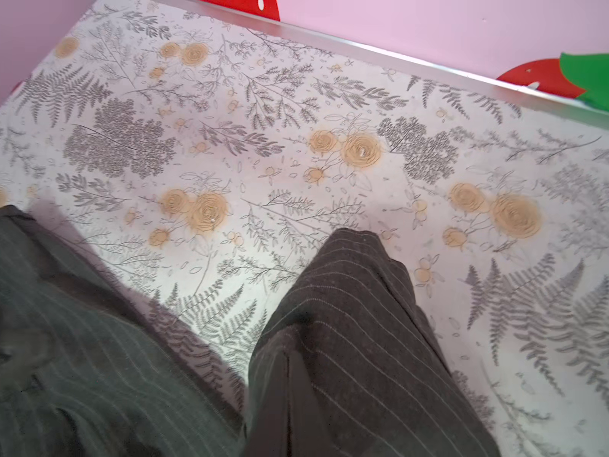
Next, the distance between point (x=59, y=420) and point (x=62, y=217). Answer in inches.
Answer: They're about 7.5 in apart.
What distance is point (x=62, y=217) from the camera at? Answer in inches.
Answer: About 10.8 in from the camera.
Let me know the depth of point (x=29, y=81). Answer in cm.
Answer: Approximately 34.6 cm.
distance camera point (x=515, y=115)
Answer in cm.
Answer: Somewhere near 26.9 cm.
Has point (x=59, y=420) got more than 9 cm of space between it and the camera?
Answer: yep
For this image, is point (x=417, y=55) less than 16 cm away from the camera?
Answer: nope
